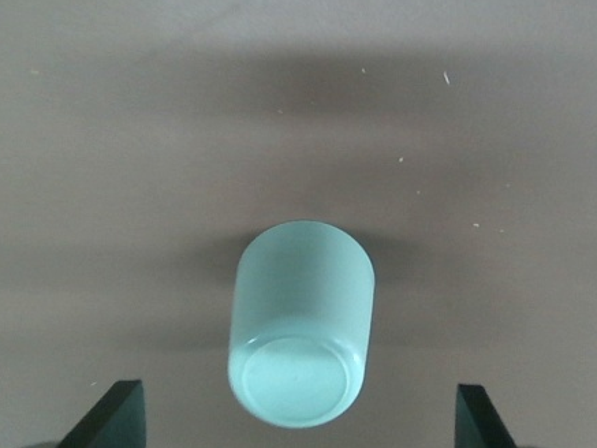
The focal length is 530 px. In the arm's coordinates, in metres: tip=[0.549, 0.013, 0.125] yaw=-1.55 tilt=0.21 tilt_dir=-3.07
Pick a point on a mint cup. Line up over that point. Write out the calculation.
Mint cup: pixel (301, 324)
Spot straight below the gripper: (311, 298)
Error right in the image ~ -0.003 m
Error up in the image ~ -0.004 m
Image right, in the arm's axes = (cos(yaw), sin(yaw)) = (cos(-1.55), sin(-1.55)) = (0.021, -1.000)
Image up, in the arm's axes = (-sin(yaw), cos(yaw)) = (1.000, 0.021)
Move = error right * image right + error up * image up = -0.003 * (0.021, -1.000) + (-0.004) * (1.000, 0.021) = (-0.004, 0.003) m
Target = tip + move = (0.549, 0.013) + (-0.004, 0.003) = (0.545, 0.016) m
Distance to move = sqrt((-0.004)**2 + 0.003**2) = 0.005 m
Lined up before the move (within 0.02 m)? 0.005 < 0.02, so yes
